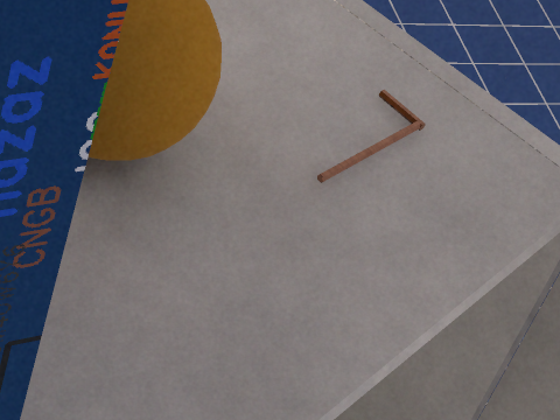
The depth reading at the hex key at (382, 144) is 57.2 centimeters.
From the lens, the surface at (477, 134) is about 59.3 centimeters away.
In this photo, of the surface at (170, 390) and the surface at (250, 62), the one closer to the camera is the surface at (170, 390).
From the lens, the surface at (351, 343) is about 50.8 centimeters away.
